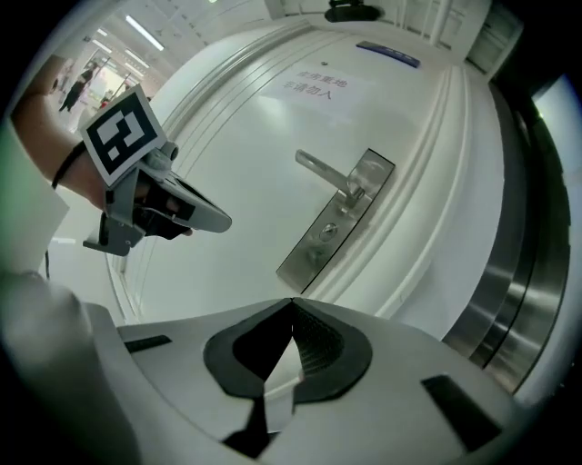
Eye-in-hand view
The surface at 291,201 closer than the surface at 200,220?
no
Does the surface at 334,216 fall at a range of less than 49 centimetres from the camera?
yes
For this image, is the camera closer to the surface at 271,266 or not, when compared with the surface at 185,202?
no
Which sits in front relative to the camera, the surface at 204,203 or the surface at 225,187?
the surface at 204,203
Can you estimate how far the surface at 271,266 is from the surface at 334,216? Spell it out.
sixteen centimetres
